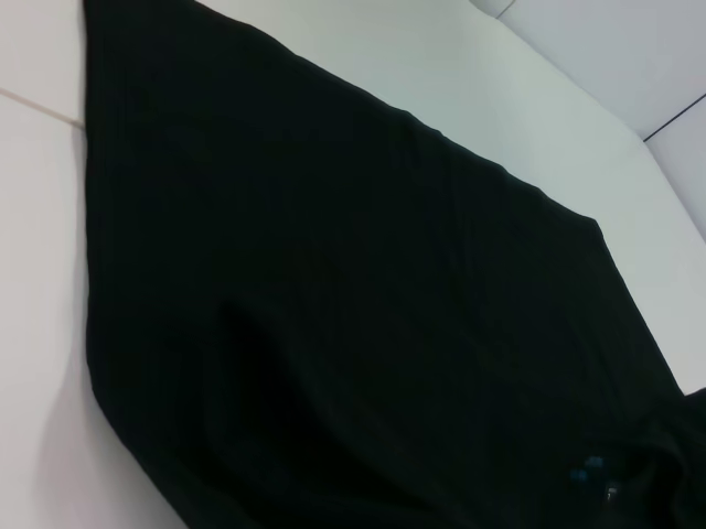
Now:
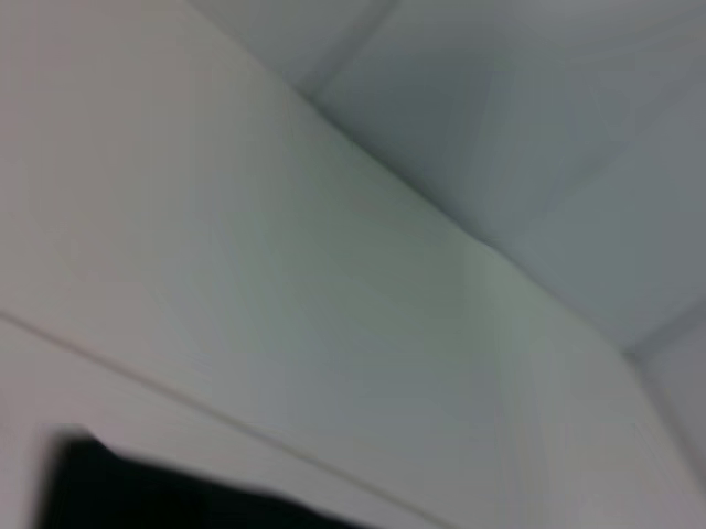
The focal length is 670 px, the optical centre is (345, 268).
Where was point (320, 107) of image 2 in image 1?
out of view
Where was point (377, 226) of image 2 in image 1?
out of view
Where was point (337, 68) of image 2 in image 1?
out of view
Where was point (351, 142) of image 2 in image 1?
out of view
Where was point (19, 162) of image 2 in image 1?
out of view
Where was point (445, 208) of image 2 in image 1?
out of view
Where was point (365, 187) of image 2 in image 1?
out of view
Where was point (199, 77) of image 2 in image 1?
out of view
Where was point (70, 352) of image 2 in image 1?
[43, 118]
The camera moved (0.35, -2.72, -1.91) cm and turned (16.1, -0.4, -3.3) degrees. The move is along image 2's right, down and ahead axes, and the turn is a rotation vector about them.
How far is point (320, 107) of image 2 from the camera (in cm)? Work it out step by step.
Match in image 1: out of view, so can't triangulate
Depth ≈ 83.4 cm
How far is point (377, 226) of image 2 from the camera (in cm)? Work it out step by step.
Match in image 1: out of view, so can't triangulate
Depth ≈ 70.3 cm
